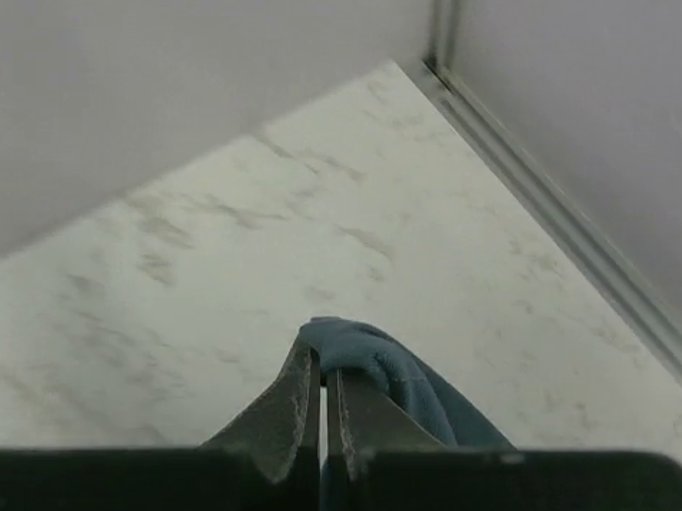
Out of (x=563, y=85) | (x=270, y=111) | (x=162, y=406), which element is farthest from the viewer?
(x=270, y=111)

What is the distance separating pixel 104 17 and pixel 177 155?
0.190 meters

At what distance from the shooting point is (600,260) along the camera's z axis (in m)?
0.568

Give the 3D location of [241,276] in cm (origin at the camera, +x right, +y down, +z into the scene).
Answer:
(-10.3, 2.2, 58.1)

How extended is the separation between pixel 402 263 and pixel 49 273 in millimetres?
378

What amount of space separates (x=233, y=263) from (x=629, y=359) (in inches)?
15.62

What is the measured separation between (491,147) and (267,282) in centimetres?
29.8

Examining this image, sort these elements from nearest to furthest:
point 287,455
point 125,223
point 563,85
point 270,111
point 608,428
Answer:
point 287,455
point 608,428
point 563,85
point 125,223
point 270,111

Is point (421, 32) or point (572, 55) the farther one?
point (421, 32)

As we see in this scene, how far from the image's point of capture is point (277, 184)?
630 mm

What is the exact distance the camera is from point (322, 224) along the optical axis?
60.3 centimetres

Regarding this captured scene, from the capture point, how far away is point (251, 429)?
0.084 meters

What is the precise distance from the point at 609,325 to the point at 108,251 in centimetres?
51.8

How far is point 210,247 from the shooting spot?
59.9cm

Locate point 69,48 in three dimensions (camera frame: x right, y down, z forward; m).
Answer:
(-0.230, -0.176, 0.473)

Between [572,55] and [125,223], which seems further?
[125,223]

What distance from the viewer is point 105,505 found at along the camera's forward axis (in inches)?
1.25

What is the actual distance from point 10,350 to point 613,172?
2.067 feet

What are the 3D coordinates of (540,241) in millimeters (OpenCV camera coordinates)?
(205, -14, 579)

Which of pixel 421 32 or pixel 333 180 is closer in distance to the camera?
pixel 333 180

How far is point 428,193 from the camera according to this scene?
61.4cm

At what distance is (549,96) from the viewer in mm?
587

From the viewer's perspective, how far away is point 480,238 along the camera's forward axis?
1.917 feet
